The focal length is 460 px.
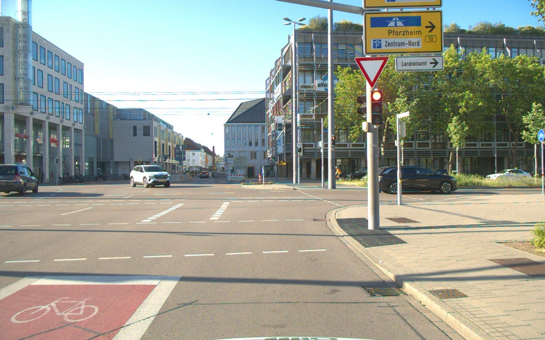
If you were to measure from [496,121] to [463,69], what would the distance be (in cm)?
1229

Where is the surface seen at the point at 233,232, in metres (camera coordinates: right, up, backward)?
(-1.01, -1.45, -10.72)

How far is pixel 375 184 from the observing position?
83.9 feet

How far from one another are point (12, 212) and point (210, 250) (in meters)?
10.7

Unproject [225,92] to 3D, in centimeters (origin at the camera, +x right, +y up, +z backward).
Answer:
(-384, 529, -3395)

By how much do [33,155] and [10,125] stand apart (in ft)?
21.8

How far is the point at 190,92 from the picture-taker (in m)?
33.7

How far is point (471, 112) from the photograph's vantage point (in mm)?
55916

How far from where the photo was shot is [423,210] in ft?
51.1

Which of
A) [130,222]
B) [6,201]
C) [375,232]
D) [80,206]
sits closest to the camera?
[375,232]

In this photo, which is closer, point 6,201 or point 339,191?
point 6,201

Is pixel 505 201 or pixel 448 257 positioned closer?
pixel 448 257

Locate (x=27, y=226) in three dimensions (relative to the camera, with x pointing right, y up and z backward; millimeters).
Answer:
(-6369, -1454, -11725)

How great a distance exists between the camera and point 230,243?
30.3 feet

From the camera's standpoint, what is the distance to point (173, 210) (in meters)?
16.5

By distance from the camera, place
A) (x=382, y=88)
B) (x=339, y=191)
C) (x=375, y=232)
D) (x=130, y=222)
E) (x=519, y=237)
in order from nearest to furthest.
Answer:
(x=519, y=237), (x=375, y=232), (x=130, y=222), (x=339, y=191), (x=382, y=88)

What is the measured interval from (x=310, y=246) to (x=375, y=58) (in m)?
4.87

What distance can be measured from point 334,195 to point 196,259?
1661 centimetres

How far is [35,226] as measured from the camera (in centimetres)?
1170

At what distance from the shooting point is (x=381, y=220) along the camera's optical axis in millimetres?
13144

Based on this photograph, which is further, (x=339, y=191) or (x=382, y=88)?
(x=382, y=88)

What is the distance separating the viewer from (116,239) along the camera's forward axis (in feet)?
31.4

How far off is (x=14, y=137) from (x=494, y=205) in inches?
2423
